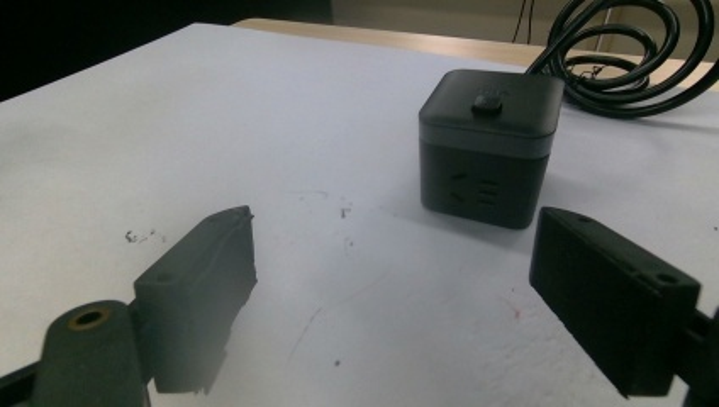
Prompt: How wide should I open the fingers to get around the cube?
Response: about 5.7 centimeters

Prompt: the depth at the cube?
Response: about 16.0 centimeters

